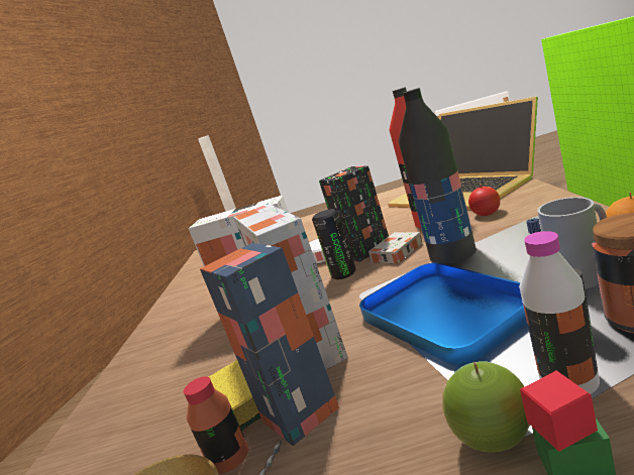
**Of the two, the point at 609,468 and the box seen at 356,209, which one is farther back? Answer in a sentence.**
Of the pair the point at 609,468 and the box seen at 356,209, the one farther out is the box seen at 356,209.

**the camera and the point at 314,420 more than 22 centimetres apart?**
yes

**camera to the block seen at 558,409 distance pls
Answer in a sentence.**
In camera coordinates, the block seen at 558,409 has a depth of 34.3 centimetres.

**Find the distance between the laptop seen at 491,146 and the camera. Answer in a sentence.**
Looking through the camera, the laptop seen at 491,146 is about 122.1 centimetres away.

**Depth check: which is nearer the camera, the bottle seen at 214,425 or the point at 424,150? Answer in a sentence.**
Of the bottle seen at 214,425 and the point at 424,150, the camera is closer to the bottle seen at 214,425.

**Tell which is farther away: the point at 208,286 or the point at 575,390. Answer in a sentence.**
Between the point at 208,286 and the point at 575,390, the greater distance from the camera belongs to the point at 208,286.

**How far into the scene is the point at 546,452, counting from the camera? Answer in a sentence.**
The point at 546,452 lies at roughly 36.5 centimetres from the camera.

